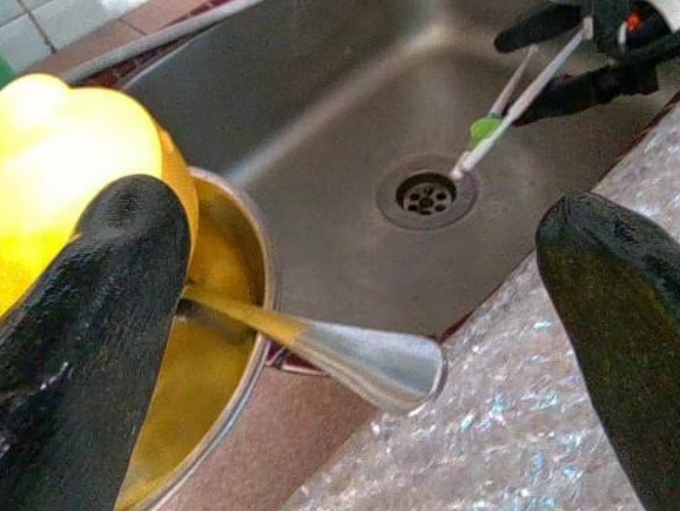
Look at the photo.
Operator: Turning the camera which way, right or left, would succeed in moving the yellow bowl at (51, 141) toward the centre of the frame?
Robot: left
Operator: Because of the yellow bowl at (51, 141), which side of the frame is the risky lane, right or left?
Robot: left
